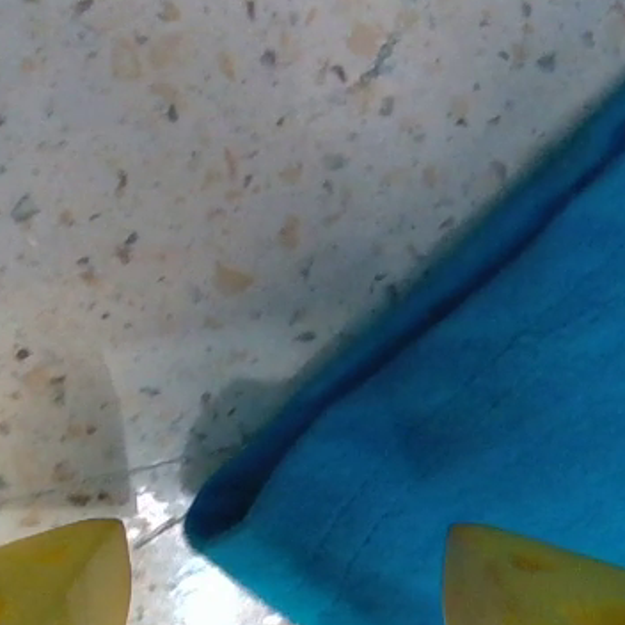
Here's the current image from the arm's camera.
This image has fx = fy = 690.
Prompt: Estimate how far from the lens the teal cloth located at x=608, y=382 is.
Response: Around 4.1 inches

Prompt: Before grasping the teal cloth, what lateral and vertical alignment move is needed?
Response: Right 1.9 inches / up 0.6 inches

